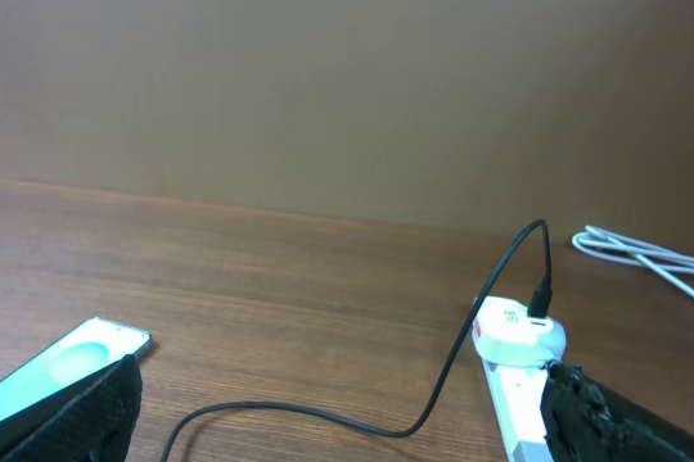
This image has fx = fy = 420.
From where this photo was taken, how far away is the phone at (97,344)?
A) 0.58 meters B) 0.34 meters C) 0.98 meters D) 0.20 meters
B
Do I correct left or right to get aligned with the phone at (97,344)?
A) right B) left
B
